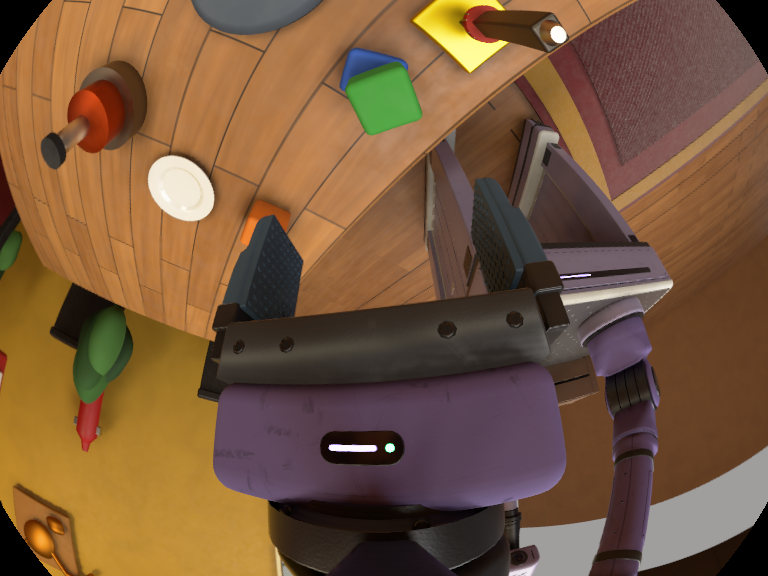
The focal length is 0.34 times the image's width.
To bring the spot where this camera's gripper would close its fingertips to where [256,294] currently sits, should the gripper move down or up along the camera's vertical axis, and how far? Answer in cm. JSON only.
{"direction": "down", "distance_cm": 3.5}

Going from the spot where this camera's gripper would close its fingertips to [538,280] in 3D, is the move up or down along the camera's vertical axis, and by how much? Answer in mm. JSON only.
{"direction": "down", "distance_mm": 30}

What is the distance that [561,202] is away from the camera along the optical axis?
872 mm

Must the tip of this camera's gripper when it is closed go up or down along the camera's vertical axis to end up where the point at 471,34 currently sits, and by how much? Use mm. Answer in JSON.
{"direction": "up", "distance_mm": 215}

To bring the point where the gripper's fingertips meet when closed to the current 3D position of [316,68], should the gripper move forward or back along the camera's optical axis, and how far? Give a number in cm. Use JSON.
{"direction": "forward", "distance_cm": 11.5}

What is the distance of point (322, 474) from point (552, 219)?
1.229m

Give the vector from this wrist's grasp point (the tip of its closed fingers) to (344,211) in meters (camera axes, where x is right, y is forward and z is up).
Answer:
(-0.066, 0.321, 0.102)

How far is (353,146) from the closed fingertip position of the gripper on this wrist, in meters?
0.281

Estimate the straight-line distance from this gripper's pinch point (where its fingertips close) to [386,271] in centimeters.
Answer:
174.3

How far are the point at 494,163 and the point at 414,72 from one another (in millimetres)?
1097

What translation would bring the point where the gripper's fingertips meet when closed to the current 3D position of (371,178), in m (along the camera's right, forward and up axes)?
(-0.016, 0.267, 0.141)

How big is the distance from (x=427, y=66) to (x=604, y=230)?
75.2cm

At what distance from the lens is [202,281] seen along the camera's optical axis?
592 mm

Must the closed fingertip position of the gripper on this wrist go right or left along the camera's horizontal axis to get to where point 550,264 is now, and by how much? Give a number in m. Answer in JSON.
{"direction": "right", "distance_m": 0.056}

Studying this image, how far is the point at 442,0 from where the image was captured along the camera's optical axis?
15.8 centimetres

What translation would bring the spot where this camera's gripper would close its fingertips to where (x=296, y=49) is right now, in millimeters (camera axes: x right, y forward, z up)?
(-103, 89, 258)

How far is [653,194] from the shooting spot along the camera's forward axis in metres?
1.146

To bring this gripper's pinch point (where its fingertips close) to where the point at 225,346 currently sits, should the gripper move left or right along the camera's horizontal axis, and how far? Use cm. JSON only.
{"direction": "left", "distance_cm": 4.7}

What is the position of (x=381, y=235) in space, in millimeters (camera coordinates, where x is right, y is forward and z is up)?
(-15, 1573, 316)

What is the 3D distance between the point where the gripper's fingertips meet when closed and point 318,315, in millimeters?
69
